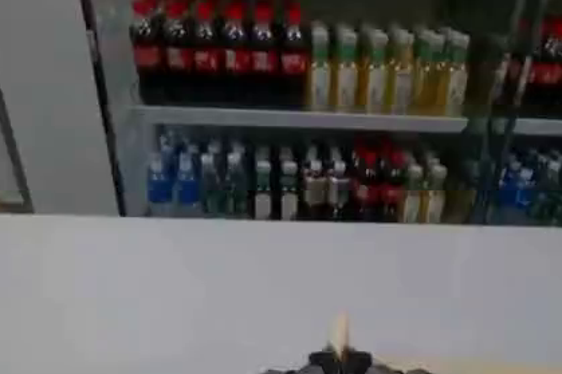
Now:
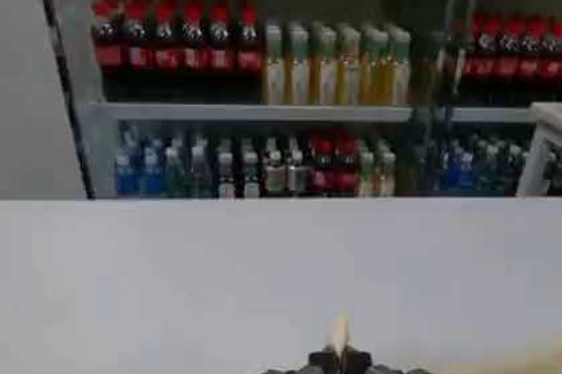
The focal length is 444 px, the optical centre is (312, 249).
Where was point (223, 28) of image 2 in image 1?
[266, 29]
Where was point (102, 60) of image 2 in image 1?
[140, 62]
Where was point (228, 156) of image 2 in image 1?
[266, 165]
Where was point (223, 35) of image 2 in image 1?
[266, 36]
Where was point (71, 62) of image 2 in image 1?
[107, 63]
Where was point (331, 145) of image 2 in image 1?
[377, 156]
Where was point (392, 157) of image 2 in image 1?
[442, 171]
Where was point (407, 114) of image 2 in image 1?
[462, 125]
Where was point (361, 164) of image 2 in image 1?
[408, 177]
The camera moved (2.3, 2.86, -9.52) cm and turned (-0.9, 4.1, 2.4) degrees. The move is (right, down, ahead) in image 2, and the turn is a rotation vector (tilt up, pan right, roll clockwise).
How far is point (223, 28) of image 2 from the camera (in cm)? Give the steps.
Same point in image 1: (266, 29)
Lens distortion: small
Corrected for the turn = (266, 29) rotated by (0.9, -4.1, -2.4) degrees = (224, 21)
Parallax in y = 21 - 28 = -7 px, too small to triangulate
Estimated depth ~ 114.6 cm
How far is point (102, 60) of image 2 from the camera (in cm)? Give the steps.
Same point in image 1: (140, 62)
Lens distortion: small
Corrected for the turn = (140, 62) rotated by (0.9, -4.1, -2.4) degrees = (93, 56)
Parallax in x = 93 - 102 = -9 px, too small to triangulate
Estimated depth ~ 112.4 cm
